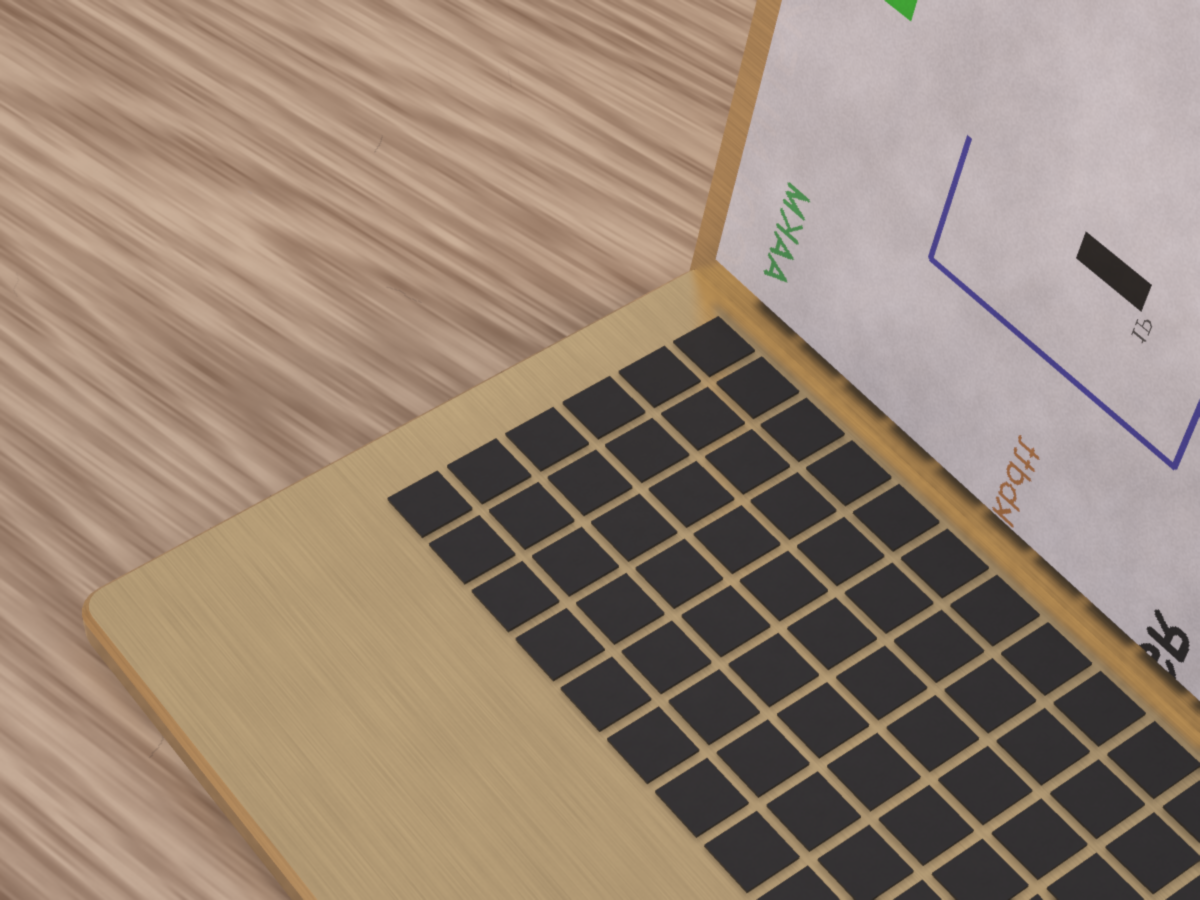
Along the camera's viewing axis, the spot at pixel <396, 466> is 0.724 metres out.
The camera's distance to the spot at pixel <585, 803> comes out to 0.655 metres.
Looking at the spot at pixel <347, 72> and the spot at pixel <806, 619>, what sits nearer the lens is the spot at pixel <806, 619>.
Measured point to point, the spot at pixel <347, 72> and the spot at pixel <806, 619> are 0.257 metres apart.
